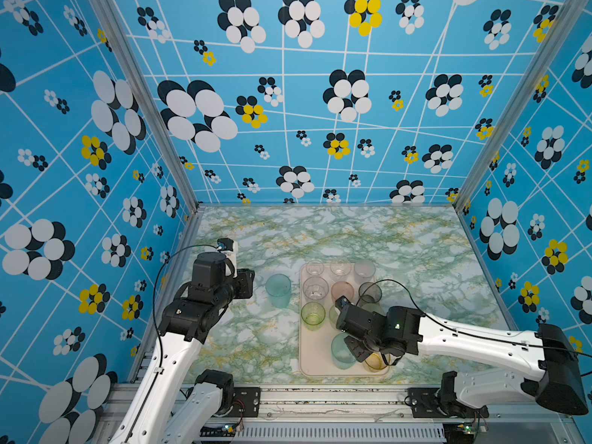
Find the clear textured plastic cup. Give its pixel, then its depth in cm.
(361, 268), 93.7 cm
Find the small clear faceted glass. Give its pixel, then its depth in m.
(339, 268), 0.881 m
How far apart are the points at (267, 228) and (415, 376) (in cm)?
73.2
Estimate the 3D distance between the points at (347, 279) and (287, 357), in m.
0.333
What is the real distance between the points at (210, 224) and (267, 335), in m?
0.543
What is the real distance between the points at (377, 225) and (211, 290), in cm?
79.9
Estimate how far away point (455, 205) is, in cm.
124.3
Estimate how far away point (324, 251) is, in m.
1.080
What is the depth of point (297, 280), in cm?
99.0
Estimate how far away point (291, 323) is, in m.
0.899
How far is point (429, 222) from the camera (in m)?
1.171
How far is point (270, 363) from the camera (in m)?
0.823
